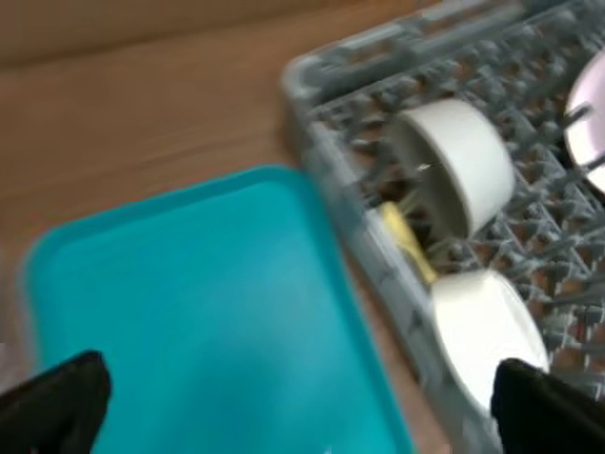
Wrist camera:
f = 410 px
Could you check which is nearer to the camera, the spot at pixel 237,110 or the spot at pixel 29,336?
The spot at pixel 29,336
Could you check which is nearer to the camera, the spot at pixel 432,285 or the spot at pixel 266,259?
The spot at pixel 432,285
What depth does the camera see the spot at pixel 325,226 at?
43.6 cm
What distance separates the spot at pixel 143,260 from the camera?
42.3 cm
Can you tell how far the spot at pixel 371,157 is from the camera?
47.6 cm
